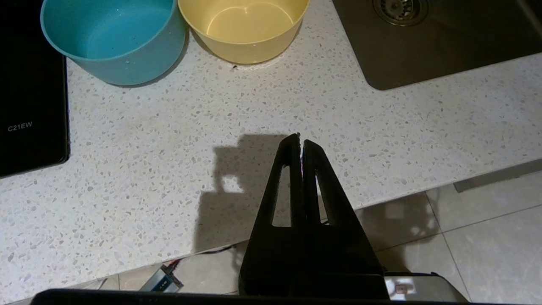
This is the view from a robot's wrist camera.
Would you say point [336, 79] lies more than 20 inches from where the camera is? (Y/N)
N
What is the Euclidean distance between point [158, 216] and point [172, 205] in inches? Answer in a sentence.
A string stretched from point [158, 216] to point [172, 205] would measure 0.6 inches.
Check whether the distance from the camera to point [158, 216] is below 23 inches. (Y/N)
Y
Find the distance between point [94, 158] and the camera. I need it in inches. Answer in a sentence.
The depth of point [94, 158] is 10.1 inches.
